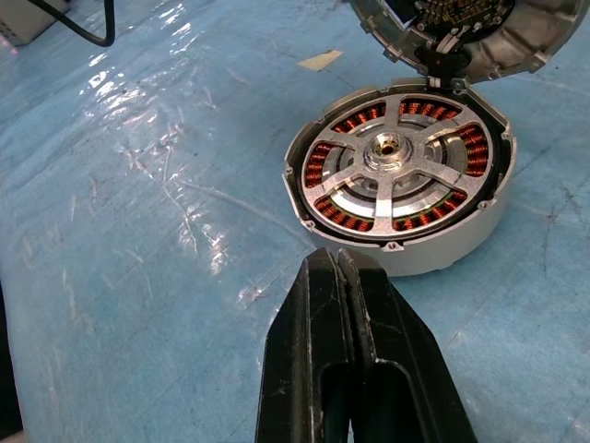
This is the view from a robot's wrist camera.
(1) Tell me which of the point at (88, 282) and the spoked rotor seen at (395, 169) sits nearer to the lens.
Solution: It looks like the spoked rotor seen at (395, 169) is nearer.
(2) which is nearer, the point at (60, 68) or the point at (67, 379)
Solution: Should be the point at (67, 379).
(3) For this image, is the camera closer to the point at (201, 325) or not, when compared with the point at (159, 249)?
Solution: Yes.
(4) The point at (204, 192) closer than 54 centimetres to the lens?
Solution: Yes.
(5) Would the point at (217, 116) be more than 10 centimetres from the camera in this shot?
Solution: Yes.
(6) Estimate how far the point at (88, 282) lies from the spoked rotor seen at (395, 169) in the physical scene. A rough figure will do.
Solution: ~18 centimetres
